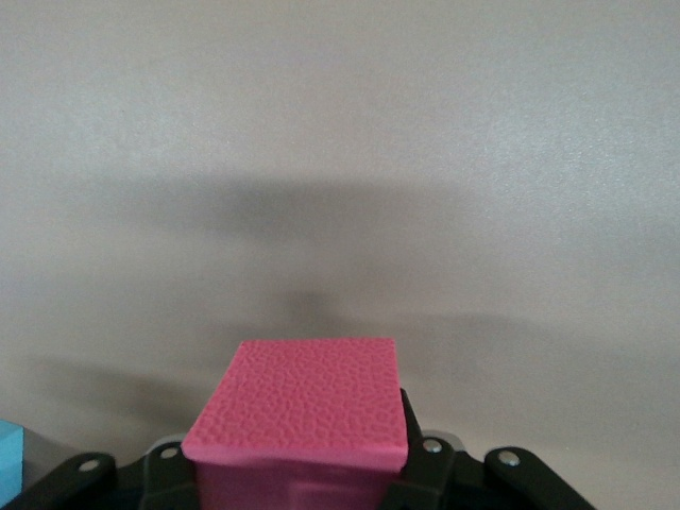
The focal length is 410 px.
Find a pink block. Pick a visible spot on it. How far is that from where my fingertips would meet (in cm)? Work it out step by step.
Where the fingertips would meet: at (315, 406), depth ≈ 16.4 cm
Pink block: at (301, 427), depth ≈ 10.9 cm
Forward = object depth - fingertip depth = 10.9 - 16.4 = -5.5 cm
Right of the fingertips ≈ 0.0 cm
Down from the fingertips ≈ -1.4 cm
Total distance = √(forward² + right² + down²) = √((-5.5)² + 0.0² + (-1.4)²) = 5.7 cm
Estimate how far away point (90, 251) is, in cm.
26.8
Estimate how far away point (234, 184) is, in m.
0.24
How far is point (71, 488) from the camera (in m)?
0.10
